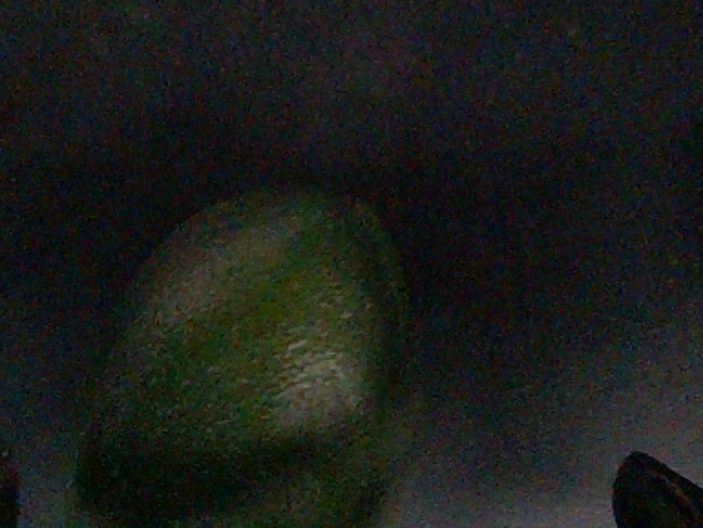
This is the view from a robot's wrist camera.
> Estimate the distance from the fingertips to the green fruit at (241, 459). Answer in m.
0.013
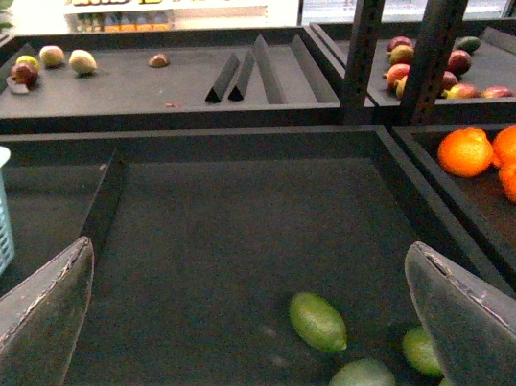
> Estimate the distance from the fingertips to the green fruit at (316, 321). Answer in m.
0.431
